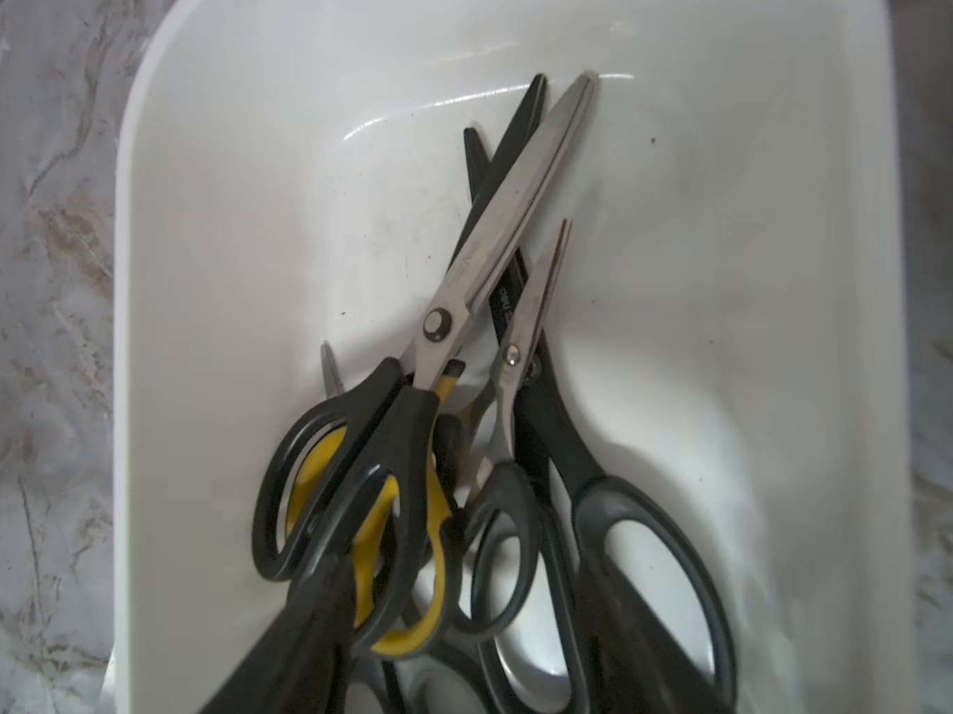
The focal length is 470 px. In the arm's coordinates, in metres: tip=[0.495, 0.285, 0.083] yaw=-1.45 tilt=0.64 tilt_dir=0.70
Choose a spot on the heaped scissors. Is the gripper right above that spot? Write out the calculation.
Heaped scissors: pixel (439, 324)
Where the gripper would land: (517, 523)
Offset right in the picture ≈ -0.017 m
Offset up in the picture ≈ 0.049 m
Picture right, in the arm's axes = (cos(yaw), sin(yaw)) = (cos(-1.45), sin(-1.45)) = (0.121, -0.993)
Picture up, in the arm's axes = (-sin(yaw), cos(yaw)) = (0.993, 0.121)
Move = offset right · picture right + offset up · picture up = -0.017 · (0.121, -0.993) + 0.049 · (0.993, 0.121) = (0.047, 0.023) m
Goal = tip + move = (0.495, 0.285) + (0.047, 0.023) = (0.542, 0.308) m
Length of the move = √(0.047² + 0.023²) = 0.052 m
Lined up (within 0.02 m)? 0.052 ≥ 0.02, so no
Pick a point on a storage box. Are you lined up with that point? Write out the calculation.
Storage box: pixel (243, 189)
Where the gripper would land: (517, 523)
Offset right in the picture ≈ -0.091 m
Offset up in the picture ≈ 0.092 m
Picture right, in the arm's axes = (cos(yaw), sin(yaw)) = (cos(-1.45), sin(-1.45)) = (0.121, -0.993)
Picture up, in the arm's axes = (-sin(yaw), cos(yaw)) = (0.993, 0.121)
Move = offset right · picture right + offset up · picture up = -0.091 · (0.121, -0.993) + 0.092 · (0.993, 0.121) = (0.080, 0.101) m
Goal = tip + move = (0.495, 0.285) + (0.080, 0.101) = (0.575, 0.386) m
Length of the move = √(0.080² + 0.101²) = 0.129 m
Lined up (within 0.02 m)? 0.129 ≥ 0.02, so no
